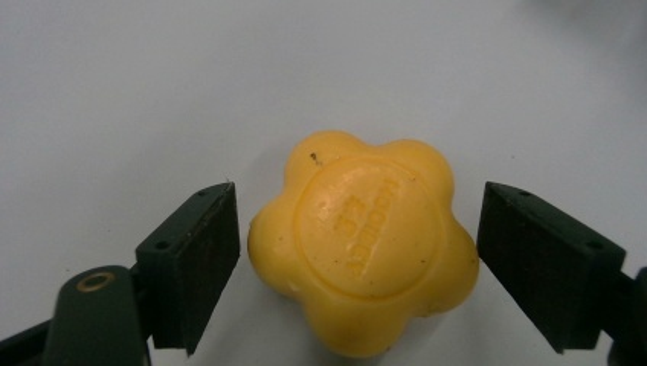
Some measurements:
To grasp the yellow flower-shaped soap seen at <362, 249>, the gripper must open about 6.0 centimetres.
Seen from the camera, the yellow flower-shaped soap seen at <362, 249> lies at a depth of 8.7 centimetres.
